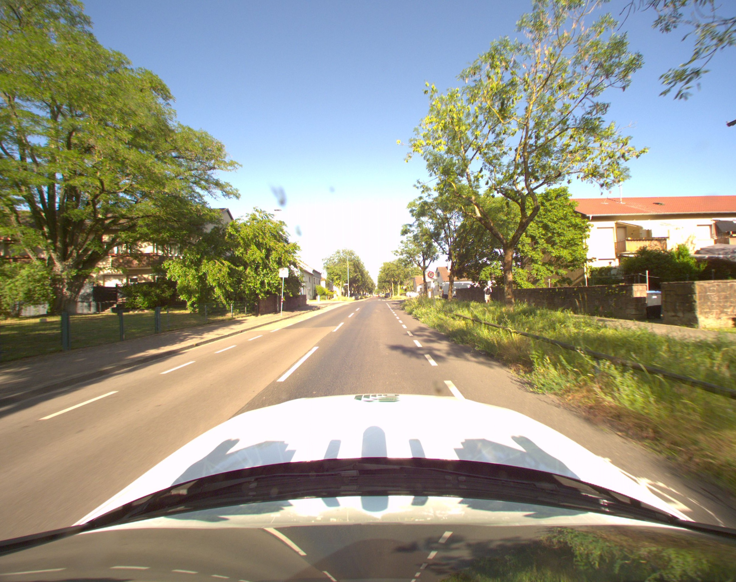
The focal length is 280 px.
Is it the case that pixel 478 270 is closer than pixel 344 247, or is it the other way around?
pixel 478 270

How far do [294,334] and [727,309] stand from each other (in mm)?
13959

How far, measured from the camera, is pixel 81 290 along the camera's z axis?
1515 centimetres

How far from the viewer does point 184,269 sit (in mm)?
14829

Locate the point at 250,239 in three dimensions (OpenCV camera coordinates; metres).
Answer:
(-8.10, -3.26, 18.14)

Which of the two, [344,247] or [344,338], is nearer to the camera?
[344,338]

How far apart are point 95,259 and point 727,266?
132 ft

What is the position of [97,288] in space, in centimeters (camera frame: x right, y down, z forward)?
(-1855, -6, 1851)

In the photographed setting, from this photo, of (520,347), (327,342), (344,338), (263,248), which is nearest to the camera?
(520,347)

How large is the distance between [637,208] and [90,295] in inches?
1723

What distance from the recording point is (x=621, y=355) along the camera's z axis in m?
4.47

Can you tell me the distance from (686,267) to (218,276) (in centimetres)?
3068

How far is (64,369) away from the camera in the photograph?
6.22 metres

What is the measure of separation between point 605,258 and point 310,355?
28.4 meters

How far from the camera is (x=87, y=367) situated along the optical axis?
20.7 ft

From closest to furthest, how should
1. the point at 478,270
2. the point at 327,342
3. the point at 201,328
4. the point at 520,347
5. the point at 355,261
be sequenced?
the point at 520,347 → the point at 327,342 → the point at 201,328 → the point at 478,270 → the point at 355,261

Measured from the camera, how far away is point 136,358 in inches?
287

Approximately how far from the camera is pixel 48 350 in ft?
24.9

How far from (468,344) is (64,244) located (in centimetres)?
1980

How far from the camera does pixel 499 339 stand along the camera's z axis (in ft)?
20.3

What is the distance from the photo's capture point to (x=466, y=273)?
30732 mm

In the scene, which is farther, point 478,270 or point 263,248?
point 478,270

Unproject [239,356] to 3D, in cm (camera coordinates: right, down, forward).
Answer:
(-345, 171, 712)
